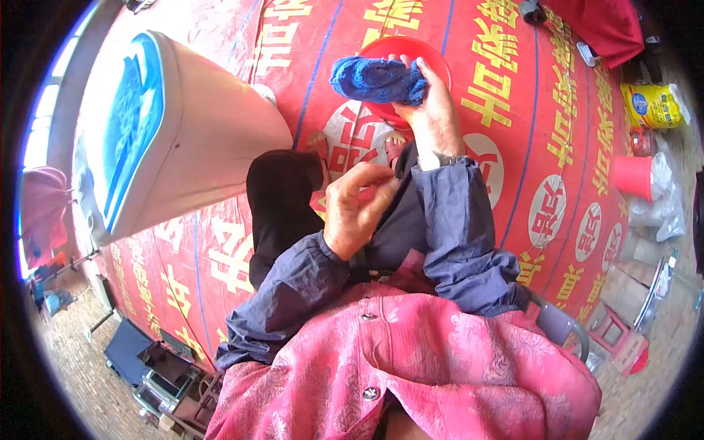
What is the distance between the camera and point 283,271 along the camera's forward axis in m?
0.253

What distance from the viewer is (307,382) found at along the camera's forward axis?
0.147 meters

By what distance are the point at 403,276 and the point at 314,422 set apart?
270 mm

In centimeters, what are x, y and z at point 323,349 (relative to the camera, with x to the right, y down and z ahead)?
(-3.9, 11.6, 18.2)

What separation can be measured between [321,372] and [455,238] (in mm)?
198

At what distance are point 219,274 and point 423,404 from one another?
4.252 ft

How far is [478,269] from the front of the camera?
25.6cm

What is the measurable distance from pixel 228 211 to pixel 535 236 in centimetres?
157.9

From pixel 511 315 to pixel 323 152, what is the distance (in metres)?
0.831

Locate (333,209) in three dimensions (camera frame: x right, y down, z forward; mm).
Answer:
(-36, -14, 251)

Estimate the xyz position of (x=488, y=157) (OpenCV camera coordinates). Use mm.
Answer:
(538, -289, 871)

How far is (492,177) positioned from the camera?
88.7cm

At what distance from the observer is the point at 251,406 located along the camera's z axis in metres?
0.133

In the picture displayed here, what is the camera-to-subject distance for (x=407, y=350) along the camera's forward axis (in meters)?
0.150

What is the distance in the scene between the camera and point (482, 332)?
152mm

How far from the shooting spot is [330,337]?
195 mm

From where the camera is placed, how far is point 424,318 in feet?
0.610
